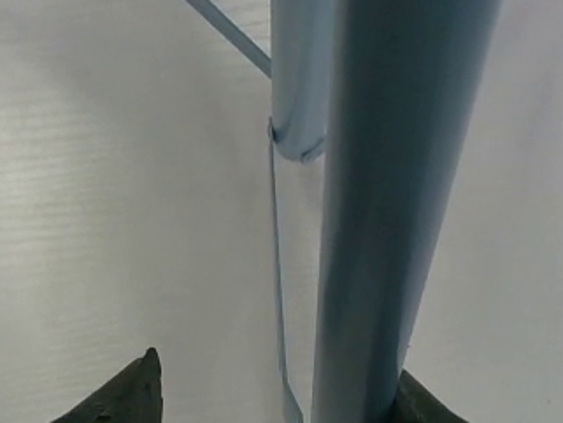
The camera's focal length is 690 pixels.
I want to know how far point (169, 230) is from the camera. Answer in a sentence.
It's roughly 11.2 inches from the lens.
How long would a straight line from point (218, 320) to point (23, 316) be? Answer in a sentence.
The distance is about 3.1 inches.
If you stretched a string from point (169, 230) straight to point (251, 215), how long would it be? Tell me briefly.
Estimated: 1.3 inches.
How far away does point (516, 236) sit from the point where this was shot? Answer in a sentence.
That's 11.1 inches.
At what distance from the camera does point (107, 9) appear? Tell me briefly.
11.9 inches or so.
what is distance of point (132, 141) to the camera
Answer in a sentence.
It's roughly 11.4 inches from the lens.
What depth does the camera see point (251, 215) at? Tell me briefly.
Maybe 11.2 inches.
